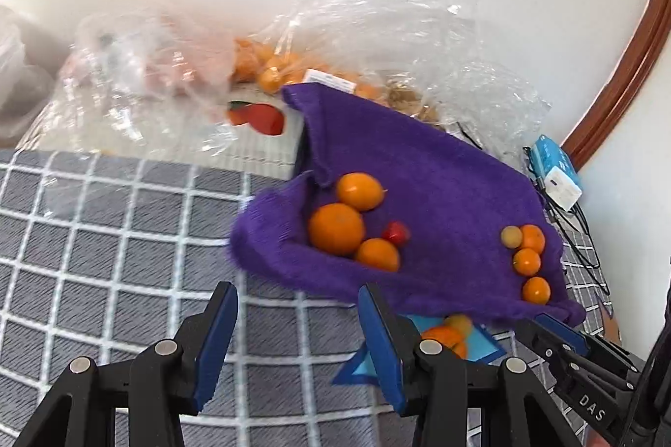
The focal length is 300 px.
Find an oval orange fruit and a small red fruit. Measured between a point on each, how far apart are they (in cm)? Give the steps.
Oval orange fruit: pixel (358, 191), depth ≈ 23.4 cm
Small red fruit: pixel (396, 234), depth ≈ 22.6 cm
Gap in the image plane ≈ 4.4 cm
Depth gap = 23.4 - 22.6 = 0.8 cm
Distance = sqrt(gap in the image plane^2 + depth gap^2) = sqrt(4.4^2 + 0.8^2) = 4.5 cm
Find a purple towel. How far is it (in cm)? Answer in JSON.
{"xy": [454, 196], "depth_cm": 30.5}
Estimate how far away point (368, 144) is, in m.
0.31
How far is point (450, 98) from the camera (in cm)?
35.2
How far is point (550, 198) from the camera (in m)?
0.41
